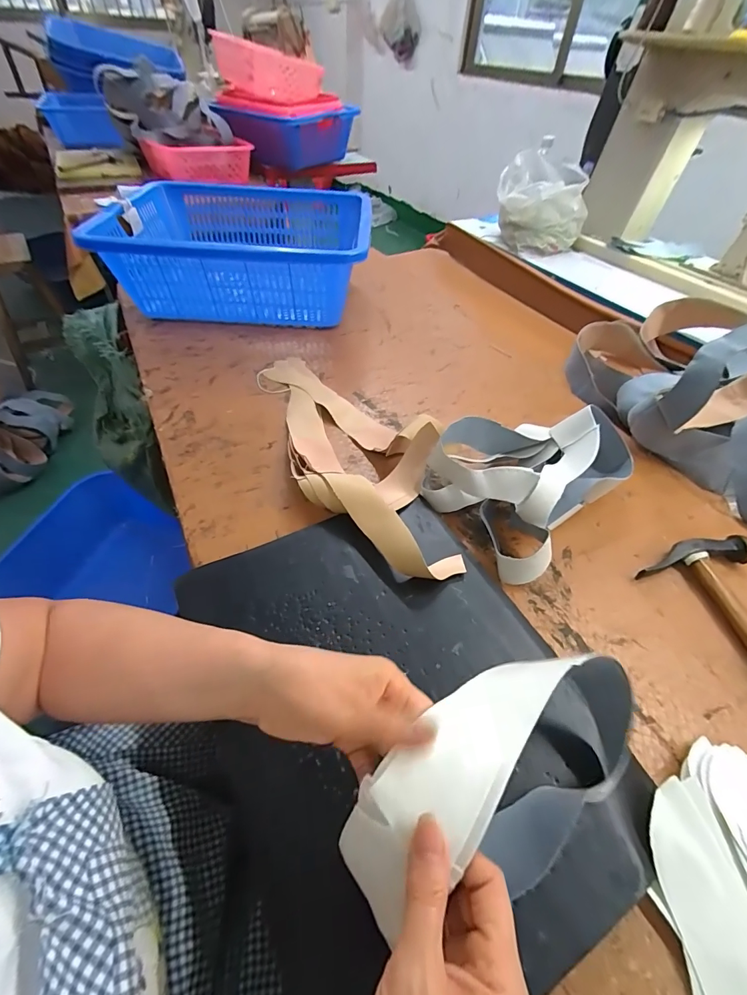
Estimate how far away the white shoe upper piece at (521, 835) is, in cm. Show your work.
Edge pixels: (607, 660), (371, 908)
True span ≈ 23.9 cm
Apparent span = √((607 - 371)² + (908 - 660)²) = 342 px
Focal length ≈ 410 px
Distance = focal length × true span / apparent span = 410 × 23.9 / 342 = 28.7 cm
